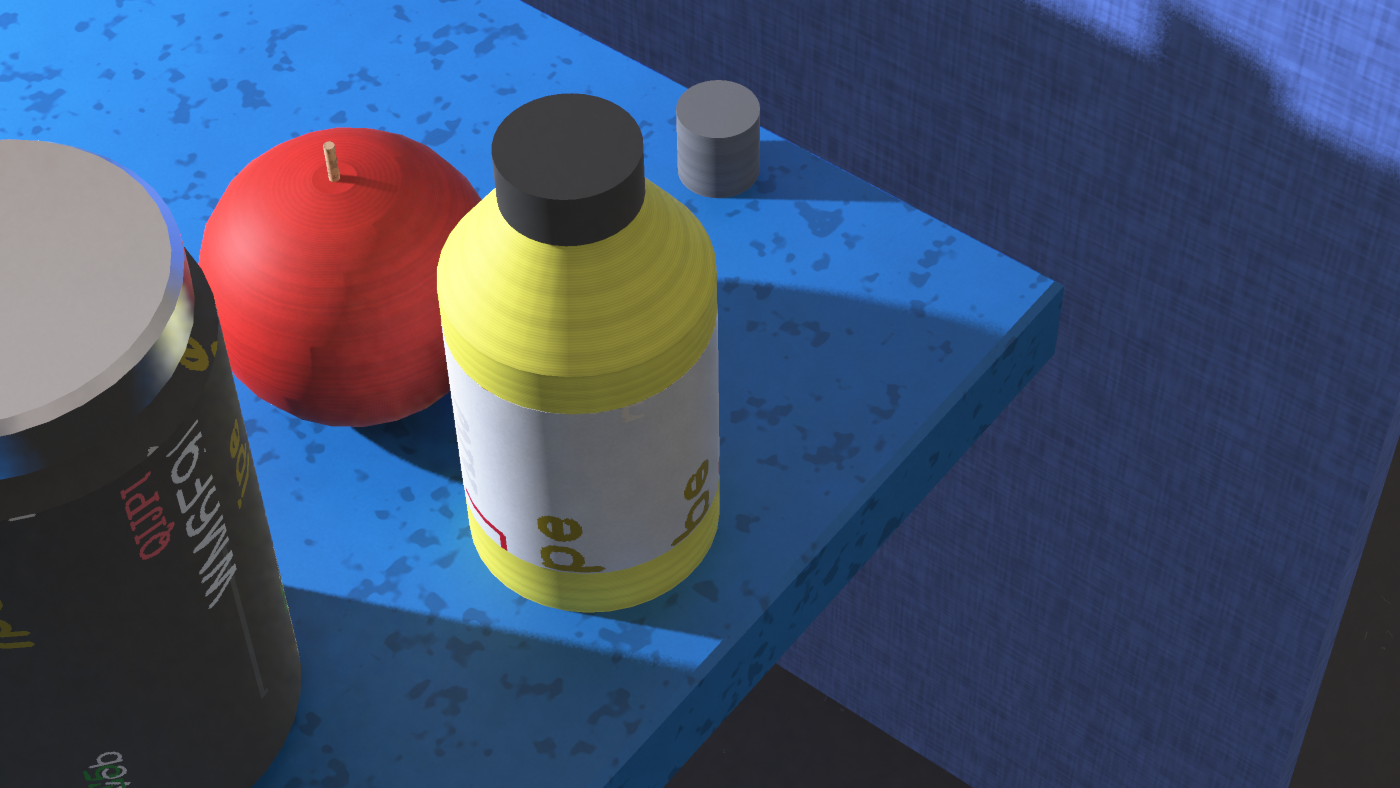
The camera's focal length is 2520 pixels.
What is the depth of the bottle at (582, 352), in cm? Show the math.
Physical span ≈ 5.6 cm
Opposite edges: (446, 356), (717, 349)
Span in pixels = √((717 − 446)² + (356 − 349)²) = 271 px
Distance from the camera = focal length × physical span ÷ span in pixels = 2520 × 5.6 ÷ 271 = 52.1 cm
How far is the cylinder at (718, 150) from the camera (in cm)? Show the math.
Physical span ≈ 3.0 cm
Opposite edges: (718, 80), (718, 197)
Span in pixels = 197 − 80 = 117 px
Distance from the camera = focal length × physical span ÷ span in pixels = 2520 × 3.0 ÷ 117 = 64.6 cm
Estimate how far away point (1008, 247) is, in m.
1.107
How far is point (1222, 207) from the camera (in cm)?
100.6
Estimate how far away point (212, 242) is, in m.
0.572
